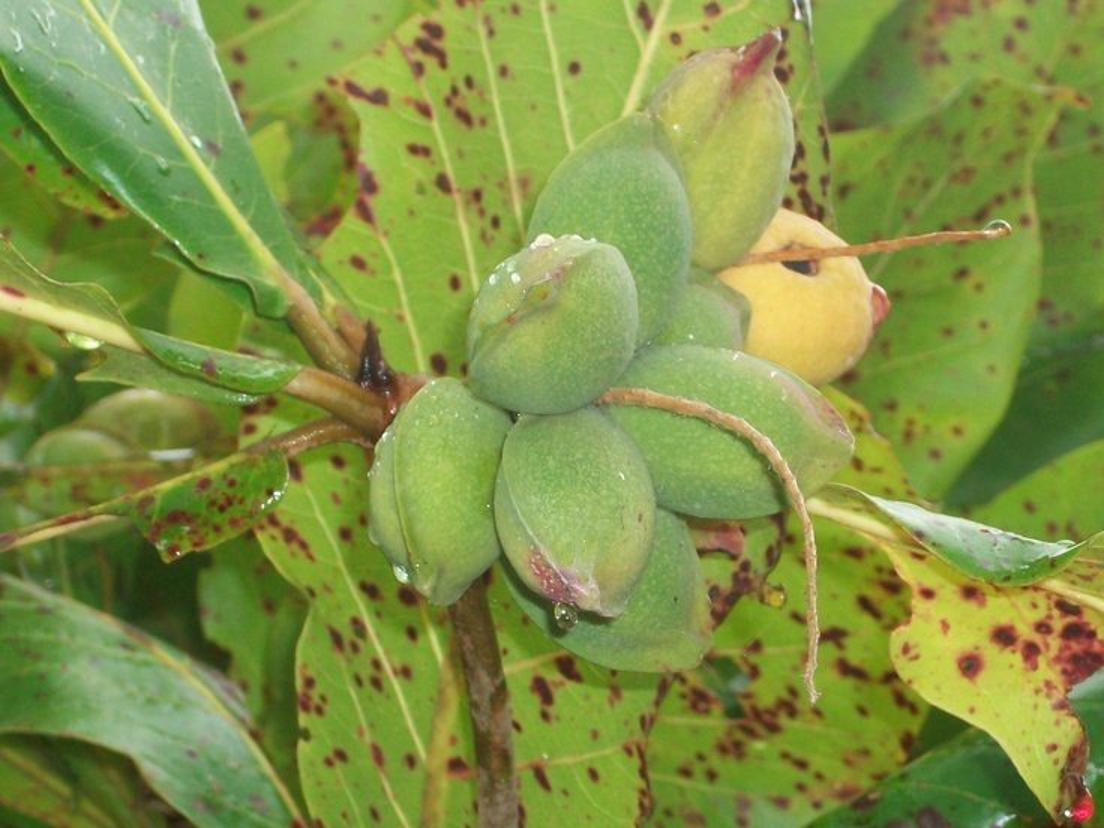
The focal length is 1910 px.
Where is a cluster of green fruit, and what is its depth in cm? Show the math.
Position in the image: (599, 342)
Edges: (527, 612), (774, 32)
Apparent size = sqrt((774 - 527)^2 + (612 - 32)^2) = 630 px
Physical size: about 13.0 cm
Depth = focal length * physical size / apparent size = 1910 * 13.0 / 630 = 39.4 cm
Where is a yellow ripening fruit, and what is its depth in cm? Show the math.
Position in the image: (807, 302)
Edges: (767, 228), (845, 371)
Apparent size = sqrt((845 - 767)^2 + (371 - 228)^2) = 163 px
Physical size: about 3.8 cm
Depth = focal length * physical size / apparent size = 1910 * 3.8 / 163 = 44.5 cm
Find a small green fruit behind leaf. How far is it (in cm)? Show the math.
Position in the image: (719, 453)
Edges: (608, 405), (845, 462)
Apparent size = sqrt((845 - 608)^2 + (462 - 405)^2) = 244 px
Physical size: about 5.1 cm
Depth = focal length * physical size / apparent size = 1910 * 5.1 / 244 = 39.9 cm
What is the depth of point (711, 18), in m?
0.513
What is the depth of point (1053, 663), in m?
0.445
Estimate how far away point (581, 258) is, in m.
0.372
